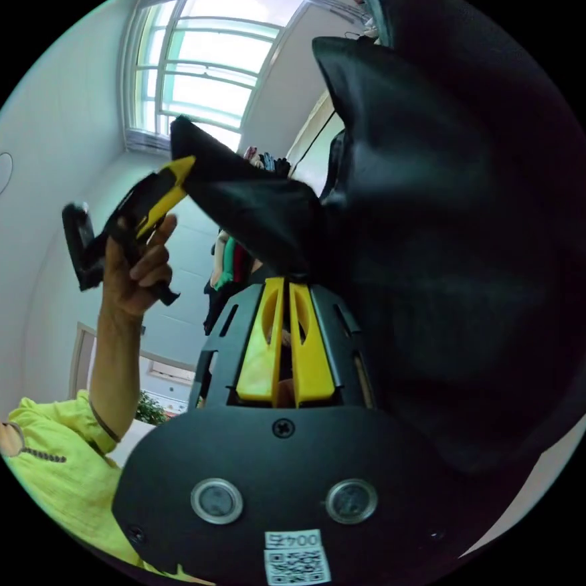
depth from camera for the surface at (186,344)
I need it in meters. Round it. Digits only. 1.85
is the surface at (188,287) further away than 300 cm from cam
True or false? false
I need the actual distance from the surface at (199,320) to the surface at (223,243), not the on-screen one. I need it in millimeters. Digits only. 1228
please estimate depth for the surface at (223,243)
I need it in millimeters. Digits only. 1116
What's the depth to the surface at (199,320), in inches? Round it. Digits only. 78
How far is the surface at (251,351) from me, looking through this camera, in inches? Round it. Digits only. 3
